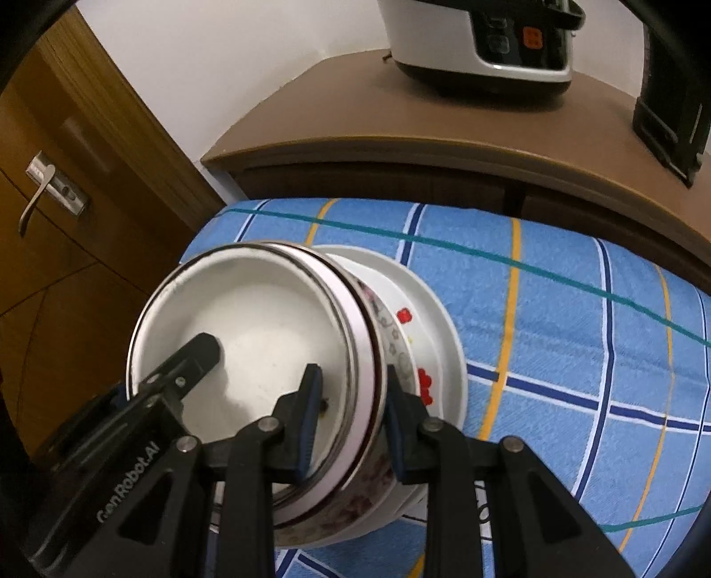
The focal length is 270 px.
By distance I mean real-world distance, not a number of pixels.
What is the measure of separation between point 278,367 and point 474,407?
0.359 ft

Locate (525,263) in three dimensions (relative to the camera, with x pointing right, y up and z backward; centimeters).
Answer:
(12.3, 2.8, -15.7)

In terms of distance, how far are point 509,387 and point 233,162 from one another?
357mm

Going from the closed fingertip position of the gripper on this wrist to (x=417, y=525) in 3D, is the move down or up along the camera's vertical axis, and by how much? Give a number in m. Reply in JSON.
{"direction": "down", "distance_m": 0.088}

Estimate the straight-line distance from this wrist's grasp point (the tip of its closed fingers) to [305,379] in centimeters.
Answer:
3.2

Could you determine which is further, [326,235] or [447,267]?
[326,235]

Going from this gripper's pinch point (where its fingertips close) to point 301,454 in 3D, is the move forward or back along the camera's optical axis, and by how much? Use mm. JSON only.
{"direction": "back", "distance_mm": 60}

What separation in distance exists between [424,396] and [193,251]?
29.5 cm

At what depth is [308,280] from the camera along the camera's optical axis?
0.10 metres

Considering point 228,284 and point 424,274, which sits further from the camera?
point 424,274

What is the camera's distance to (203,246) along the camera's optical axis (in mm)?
262

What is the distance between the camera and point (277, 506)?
0.230 ft

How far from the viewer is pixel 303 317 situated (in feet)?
0.42

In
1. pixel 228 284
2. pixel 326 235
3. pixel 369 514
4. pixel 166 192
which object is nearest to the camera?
pixel 369 514

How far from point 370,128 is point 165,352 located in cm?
23.0

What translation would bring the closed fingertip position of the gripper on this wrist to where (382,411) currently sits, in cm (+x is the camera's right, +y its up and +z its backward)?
(1.0, 0.3, 4.9)

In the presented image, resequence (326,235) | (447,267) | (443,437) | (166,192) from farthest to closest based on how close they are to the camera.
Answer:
(166,192) → (326,235) → (447,267) → (443,437)

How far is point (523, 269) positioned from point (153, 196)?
0.40 m

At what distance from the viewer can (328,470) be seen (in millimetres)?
75

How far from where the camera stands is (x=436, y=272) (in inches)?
6.87

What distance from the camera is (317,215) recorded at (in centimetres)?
22.9

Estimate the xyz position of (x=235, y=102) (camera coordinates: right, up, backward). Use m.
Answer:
(-0.168, 0.303, -0.301)

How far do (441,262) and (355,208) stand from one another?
0.09 m

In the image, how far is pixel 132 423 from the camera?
5.8 centimetres

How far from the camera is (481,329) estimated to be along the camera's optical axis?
0.493 ft

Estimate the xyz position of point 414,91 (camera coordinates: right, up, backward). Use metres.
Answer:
(0.073, 0.232, -0.223)

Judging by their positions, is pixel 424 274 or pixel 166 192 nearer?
pixel 424 274
